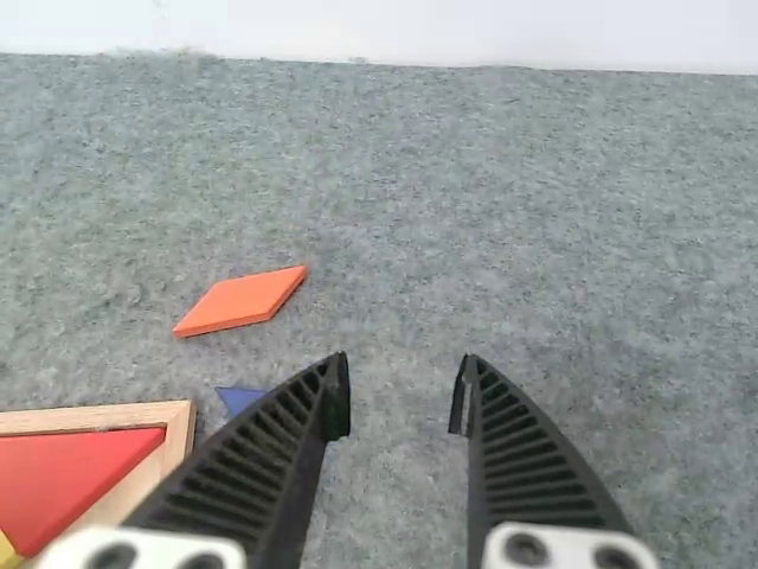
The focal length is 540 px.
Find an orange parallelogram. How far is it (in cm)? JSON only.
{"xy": [239, 299], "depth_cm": 28.5}
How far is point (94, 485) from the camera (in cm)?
23.1
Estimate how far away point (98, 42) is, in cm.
42.4
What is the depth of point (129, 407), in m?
0.26
